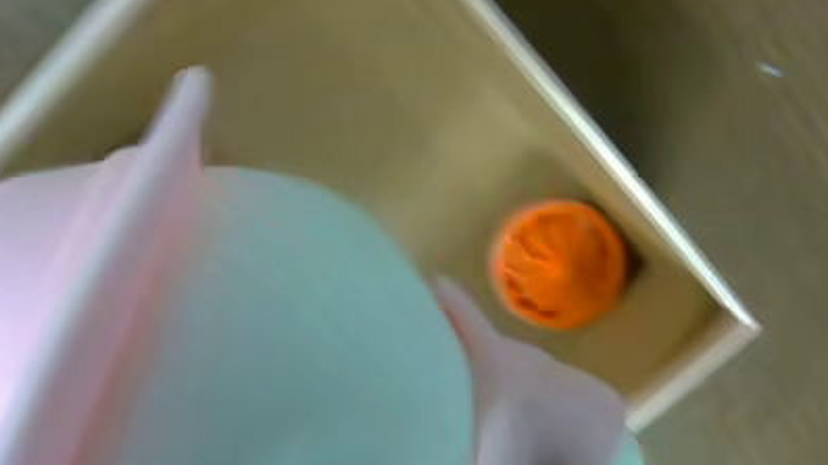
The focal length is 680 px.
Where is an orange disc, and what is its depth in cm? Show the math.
Position in the image: (559, 255)
Edges: (493, 264), (626, 264)
Size in the image = 626 - 493 = 133 px
Actual size: about 5.4 cm
Distance from the camera = focal length * actual size / size in the image = 680 * 5.4 / 133 = 27.6 cm
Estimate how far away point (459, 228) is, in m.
0.292
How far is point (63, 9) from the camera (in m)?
0.271
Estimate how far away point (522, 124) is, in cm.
28.3
